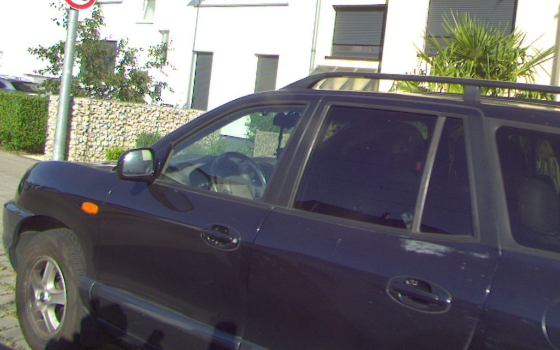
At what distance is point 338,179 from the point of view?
7.12ft

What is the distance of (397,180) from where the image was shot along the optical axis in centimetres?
200

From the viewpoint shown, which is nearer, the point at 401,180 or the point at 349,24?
the point at 401,180

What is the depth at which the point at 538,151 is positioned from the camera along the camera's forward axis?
5.71ft

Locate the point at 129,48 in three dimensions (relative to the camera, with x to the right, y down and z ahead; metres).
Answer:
(-4.16, -3.46, 16.04)

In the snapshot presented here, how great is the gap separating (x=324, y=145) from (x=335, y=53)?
1207 cm

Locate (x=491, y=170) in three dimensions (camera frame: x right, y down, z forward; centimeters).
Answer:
(70, -1, 171)

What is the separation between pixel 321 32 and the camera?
45.9 ft

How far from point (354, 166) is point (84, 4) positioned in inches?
355

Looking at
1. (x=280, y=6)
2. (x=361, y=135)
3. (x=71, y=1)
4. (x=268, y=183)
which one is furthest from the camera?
(x=280, y=6)

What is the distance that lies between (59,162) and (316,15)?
1157 cm

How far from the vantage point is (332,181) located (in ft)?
7.05

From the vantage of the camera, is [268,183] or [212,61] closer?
[268,183]

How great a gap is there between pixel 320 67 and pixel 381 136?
12148 mm

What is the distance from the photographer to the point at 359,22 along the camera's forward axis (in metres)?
13.4

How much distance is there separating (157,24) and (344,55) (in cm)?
778

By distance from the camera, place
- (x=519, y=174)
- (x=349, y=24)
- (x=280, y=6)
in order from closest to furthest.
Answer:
(x=519, y=174) < (x=349, y=24) < (x=280, y=6)

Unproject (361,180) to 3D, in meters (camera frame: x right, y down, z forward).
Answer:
(0.33, 0.02, 2.16)

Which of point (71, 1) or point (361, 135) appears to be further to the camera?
point (71, 1)

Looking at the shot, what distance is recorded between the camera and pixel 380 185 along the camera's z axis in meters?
2.02

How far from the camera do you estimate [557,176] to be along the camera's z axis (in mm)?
1704

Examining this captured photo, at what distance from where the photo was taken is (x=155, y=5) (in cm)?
1869

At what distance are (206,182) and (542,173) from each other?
1.90 m
